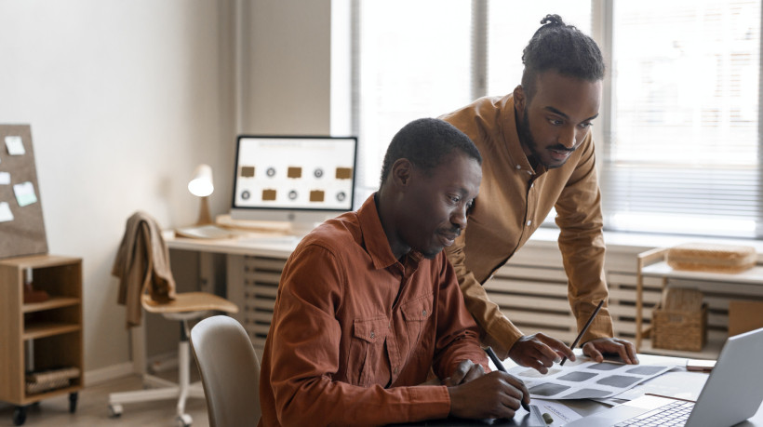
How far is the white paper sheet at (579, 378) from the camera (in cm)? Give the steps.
Endpoints: (507, 370), (669, 370)
Actual size ≈ 31.0 cm
Size in the image = 669 − 507 = 162 px
Focal length ≈ 790 px
Distance = focal length × actual size / size in the image = 790 × 31.0 / 162 = 151.2 cm
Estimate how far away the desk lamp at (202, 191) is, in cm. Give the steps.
Endpoints: (200, 164), (200, 225)
Actual size ≈ 31.8 cm
Size in the image = 225 − 164 = 61 px
Distance = focal length × actual size / size in the image = 790 × 31.8 / 61 = 411.8 cm
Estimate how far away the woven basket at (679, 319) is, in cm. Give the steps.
Endpoints: (677, 287), (677, 351)
Actual size ≈ 25.8 cm
Size in the image = 351 − 287 = 64 px
Distance = focal length × actual size / size in the image = 790 × 25.8 / 64 = 318.5 cm
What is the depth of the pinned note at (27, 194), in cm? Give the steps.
Endpoints: (21, 183), (28, 205)
Actual size ≈ 10.3 cm
Size in the image = √((28 − 21)² + (205 − 183)²) = 23 px
Distance = focal length × actual size / size in the image = 790 × 10.3 / 23 = 353.8 cm
